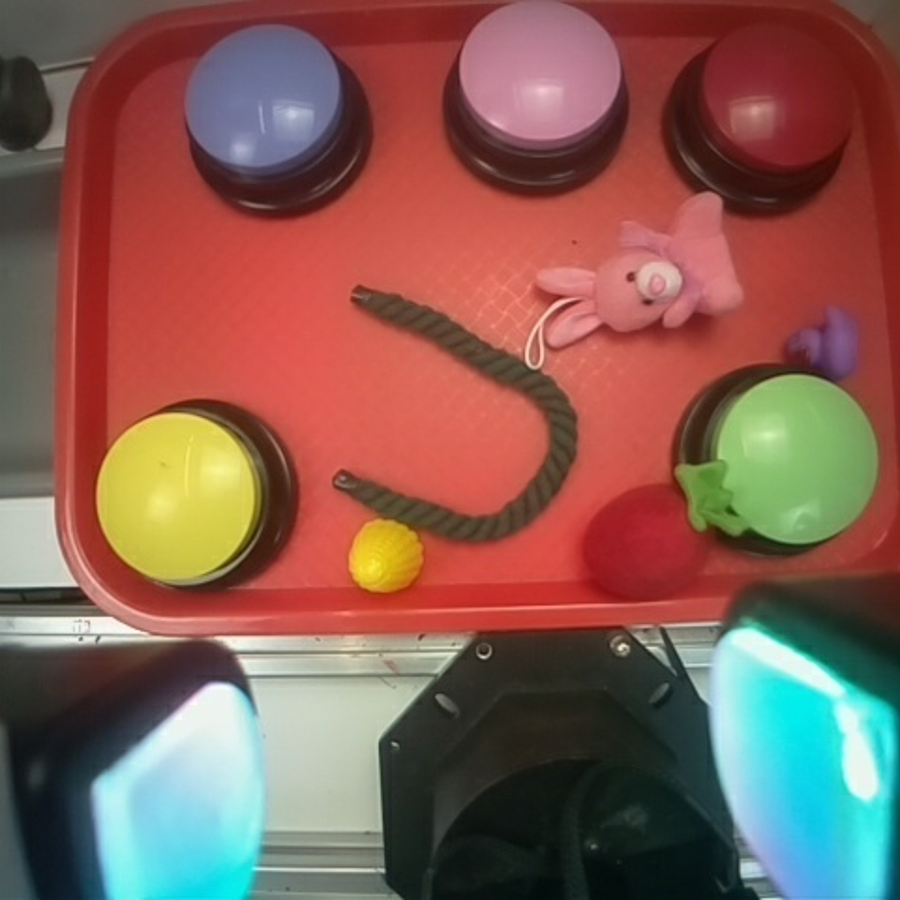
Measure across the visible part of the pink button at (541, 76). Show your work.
Real size ≈ 7.1 cm
Edges: (458, 76), (621, 76)
Apparent size = 621 - 458 = 163 px
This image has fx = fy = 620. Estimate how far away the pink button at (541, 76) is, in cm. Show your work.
Depth = focal length * real size / apparent size = 620 * 7.1 / 163 = 27.0 cm
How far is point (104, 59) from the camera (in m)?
0.28
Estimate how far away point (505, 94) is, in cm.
26.0
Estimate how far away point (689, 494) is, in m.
0.24
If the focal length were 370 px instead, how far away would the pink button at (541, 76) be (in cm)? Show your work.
Depth = focal length * real size / apparent size = 370 * 7.1 / 163 = 16.1 cm
